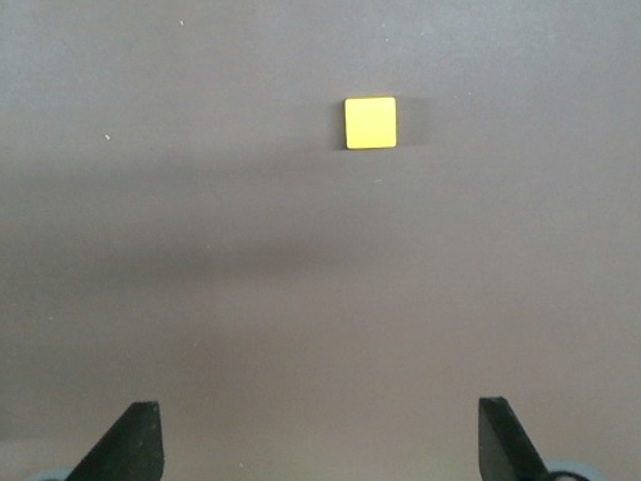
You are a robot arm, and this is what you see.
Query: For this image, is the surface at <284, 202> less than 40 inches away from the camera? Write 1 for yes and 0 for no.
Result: 1
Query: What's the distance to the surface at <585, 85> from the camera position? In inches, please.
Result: 21.5 inches
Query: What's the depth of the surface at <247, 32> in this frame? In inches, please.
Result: 22.1 inches
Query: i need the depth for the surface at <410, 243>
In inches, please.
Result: 24.2 inches
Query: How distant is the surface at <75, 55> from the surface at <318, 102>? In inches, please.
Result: 10.5 inches
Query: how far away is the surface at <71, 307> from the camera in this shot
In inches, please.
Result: 26.7 inches
